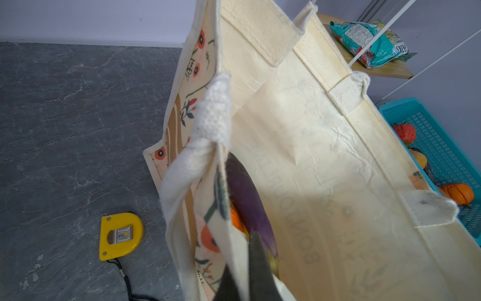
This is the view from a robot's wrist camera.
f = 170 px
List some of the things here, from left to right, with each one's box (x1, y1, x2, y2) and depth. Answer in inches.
- yellow tape measure: [99, 212, 144, 261], 10.0 in
- wooden shelf: [317, 13, 413, 79], 18.3 in
- teal snack bag: [330, 22, 403, 68], 15.4 in

